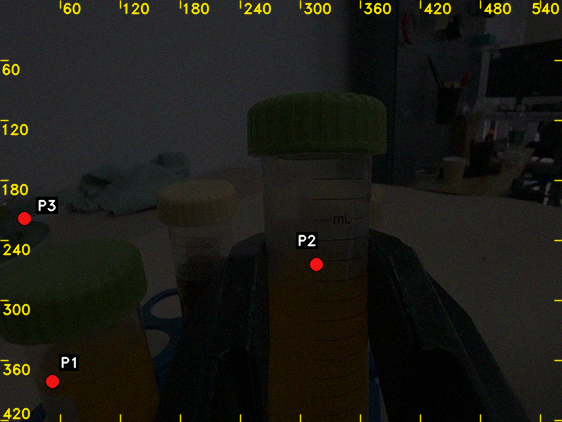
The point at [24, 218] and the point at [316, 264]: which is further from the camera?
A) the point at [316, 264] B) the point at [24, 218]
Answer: B) the point at [24, 218]
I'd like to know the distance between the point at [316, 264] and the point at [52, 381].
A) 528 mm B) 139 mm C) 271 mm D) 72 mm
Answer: D) 72 mm
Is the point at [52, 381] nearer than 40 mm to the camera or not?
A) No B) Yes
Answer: A) No
